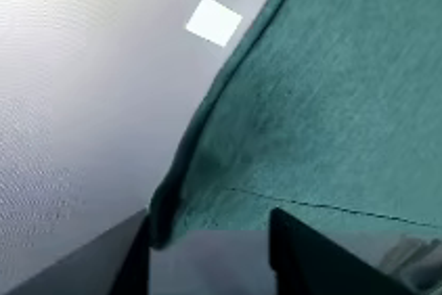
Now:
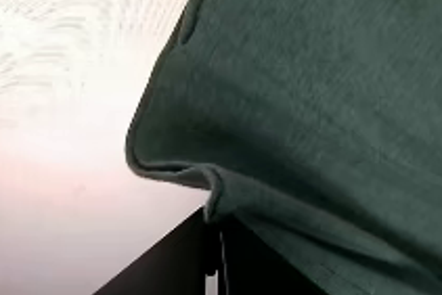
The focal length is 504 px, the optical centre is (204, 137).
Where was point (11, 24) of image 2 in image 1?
out of view
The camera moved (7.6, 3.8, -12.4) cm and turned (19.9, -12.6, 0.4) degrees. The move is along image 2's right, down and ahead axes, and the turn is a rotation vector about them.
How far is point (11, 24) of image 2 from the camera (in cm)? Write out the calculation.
Same point in image 1: out of view, so can't triangulate
Estimated depth ≈ 23.6 cm
